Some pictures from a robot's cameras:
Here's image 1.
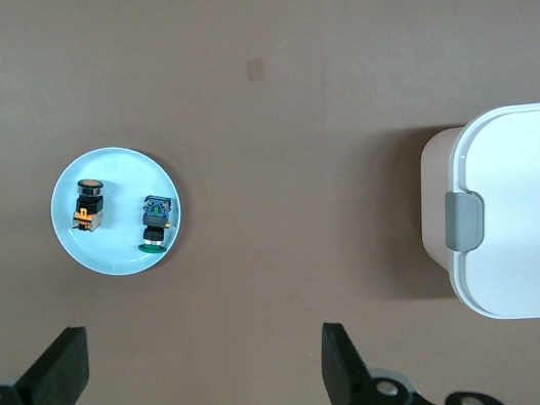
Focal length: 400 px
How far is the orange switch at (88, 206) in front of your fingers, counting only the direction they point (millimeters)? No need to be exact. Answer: 382
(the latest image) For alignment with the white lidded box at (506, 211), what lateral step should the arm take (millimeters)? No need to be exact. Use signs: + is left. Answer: -303
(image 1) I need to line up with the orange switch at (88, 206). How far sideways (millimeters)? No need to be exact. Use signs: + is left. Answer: 189
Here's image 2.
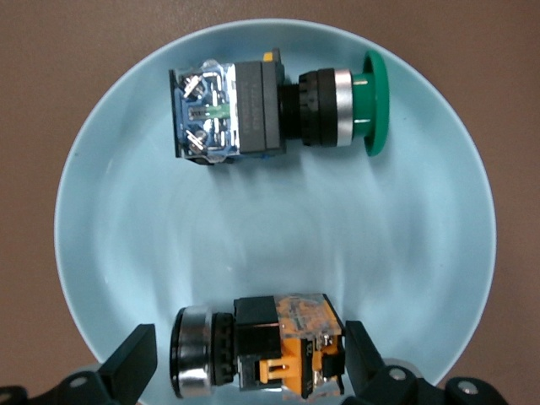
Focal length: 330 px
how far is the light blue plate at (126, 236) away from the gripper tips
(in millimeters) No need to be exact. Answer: 77
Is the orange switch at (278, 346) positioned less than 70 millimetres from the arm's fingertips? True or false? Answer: true
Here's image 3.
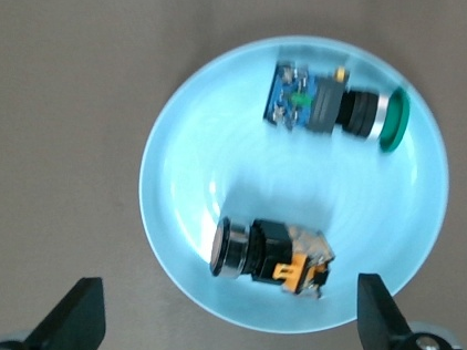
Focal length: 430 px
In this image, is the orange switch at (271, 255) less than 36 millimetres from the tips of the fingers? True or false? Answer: false
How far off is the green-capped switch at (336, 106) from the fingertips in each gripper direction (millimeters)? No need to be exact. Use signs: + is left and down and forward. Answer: (-52, -64, 77)
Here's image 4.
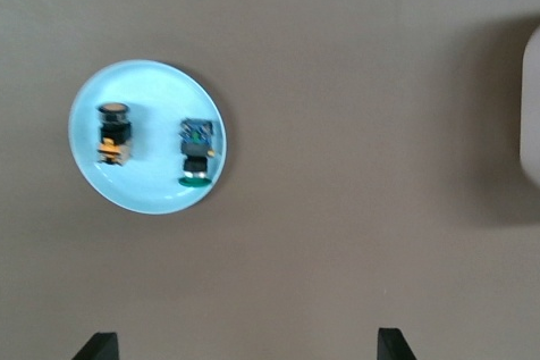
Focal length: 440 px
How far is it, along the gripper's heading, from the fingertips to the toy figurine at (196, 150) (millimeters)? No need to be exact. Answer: 352
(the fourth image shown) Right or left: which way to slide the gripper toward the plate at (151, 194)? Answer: left
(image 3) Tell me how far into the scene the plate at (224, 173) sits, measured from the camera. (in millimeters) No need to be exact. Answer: 270
